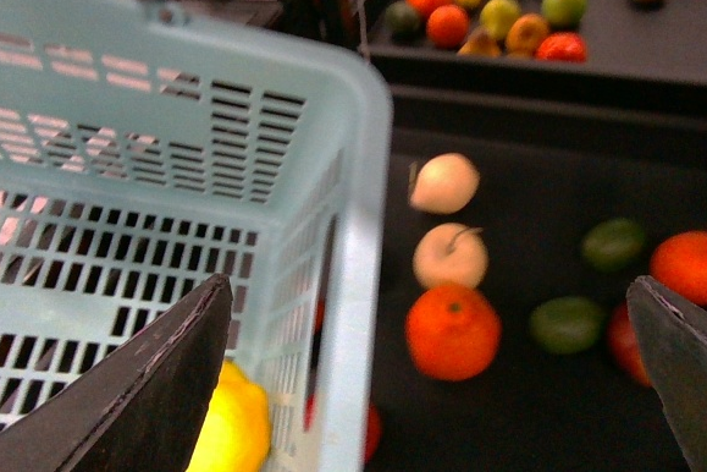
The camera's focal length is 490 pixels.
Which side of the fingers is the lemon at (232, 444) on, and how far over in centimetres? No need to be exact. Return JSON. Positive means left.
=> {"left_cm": 10}
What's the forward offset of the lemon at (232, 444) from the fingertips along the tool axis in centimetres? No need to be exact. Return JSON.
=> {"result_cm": 9}
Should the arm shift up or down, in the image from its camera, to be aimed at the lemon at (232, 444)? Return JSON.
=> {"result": "down"}
